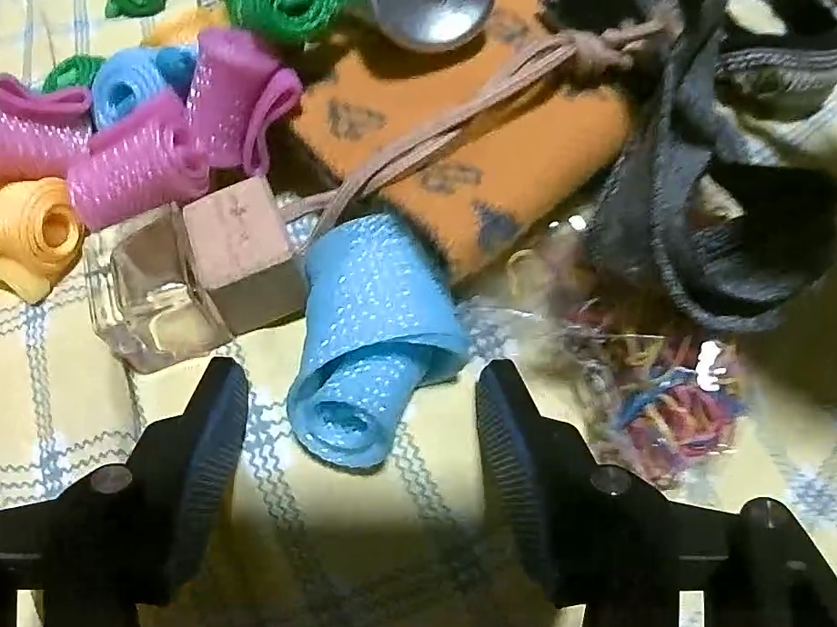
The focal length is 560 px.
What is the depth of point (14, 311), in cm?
12.8
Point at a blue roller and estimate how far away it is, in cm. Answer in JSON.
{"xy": [368, 349], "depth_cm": 10.3}
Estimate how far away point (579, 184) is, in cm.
12.8
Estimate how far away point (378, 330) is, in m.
0.103
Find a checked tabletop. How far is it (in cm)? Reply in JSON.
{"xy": [365, 626], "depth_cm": 9.1}
